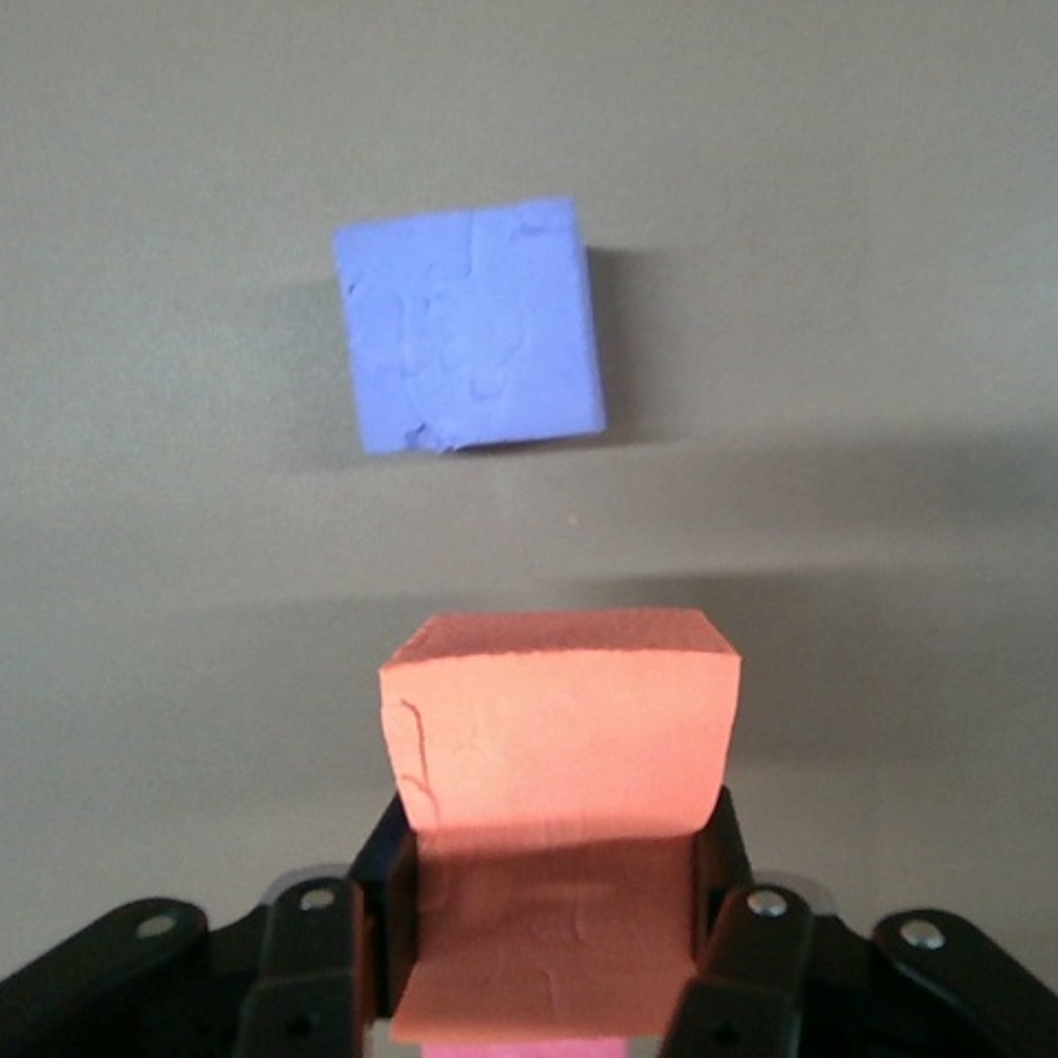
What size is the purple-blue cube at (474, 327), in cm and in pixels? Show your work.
True size ≈ 6.2 cm
Endpoints: (348, 344), (589, 313)
Size in pixels = sqrt((589 - 348)^2 + (344 - 313)^2) = 243 px
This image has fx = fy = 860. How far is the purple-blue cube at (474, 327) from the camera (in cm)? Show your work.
Depth = focal length * true size / size in pixels = 860 * 6.2 / 243 = 21.9 cm
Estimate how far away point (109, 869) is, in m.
0.308
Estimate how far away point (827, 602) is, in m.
0.285
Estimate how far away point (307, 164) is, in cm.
26.8
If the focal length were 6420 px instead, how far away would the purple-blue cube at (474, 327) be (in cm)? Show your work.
Depth = focal length * true size / size in pixels = 6420 * 6.2 / 243 = 163.8 cm
